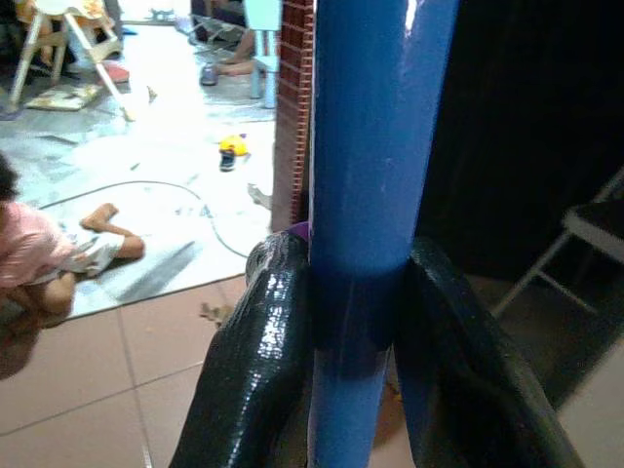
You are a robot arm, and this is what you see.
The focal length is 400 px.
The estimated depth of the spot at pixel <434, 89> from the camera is 0.065m.
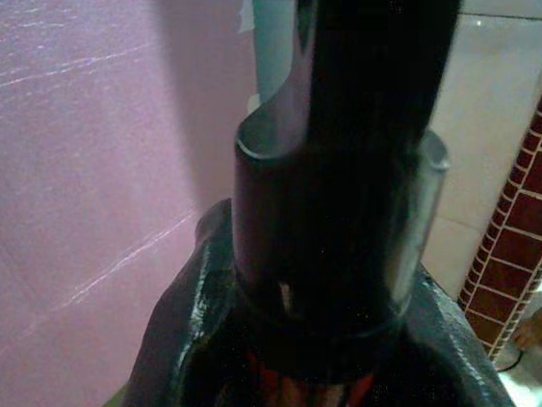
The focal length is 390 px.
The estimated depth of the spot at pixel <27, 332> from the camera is 0.256m.
